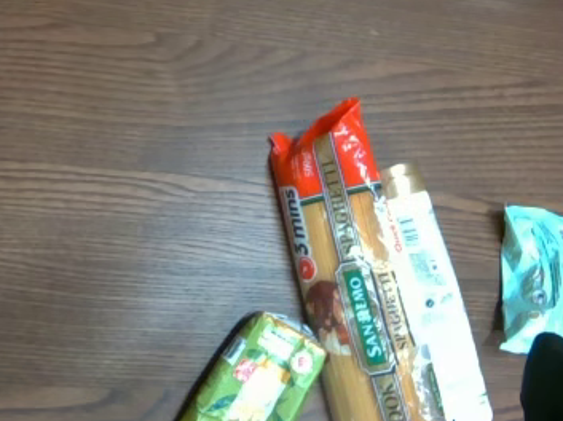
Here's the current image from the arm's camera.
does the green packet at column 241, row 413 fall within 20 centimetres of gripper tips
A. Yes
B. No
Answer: B
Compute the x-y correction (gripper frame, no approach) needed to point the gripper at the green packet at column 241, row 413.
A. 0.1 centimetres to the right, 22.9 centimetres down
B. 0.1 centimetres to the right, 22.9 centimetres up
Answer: A
